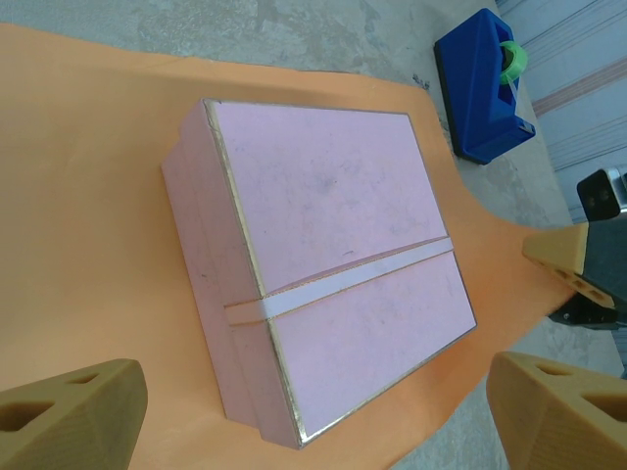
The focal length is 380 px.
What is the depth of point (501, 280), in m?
0.336
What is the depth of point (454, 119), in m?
0.425
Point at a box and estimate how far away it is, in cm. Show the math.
Position in the image: (306, 208)
Edge pixels: (281, 106), (360, 405)
Size in pixels = √((360 - 281)² + (405 - 106)²) = 309 px
Actual size ≈ 14.3 cm
Distance from the camera = focal length × actual size / size in pixels = 380 × 14.3 / 309 = 17.6 cm
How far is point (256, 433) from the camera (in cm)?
20.9
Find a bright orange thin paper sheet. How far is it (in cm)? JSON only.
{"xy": [96, 291], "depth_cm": 17.9}
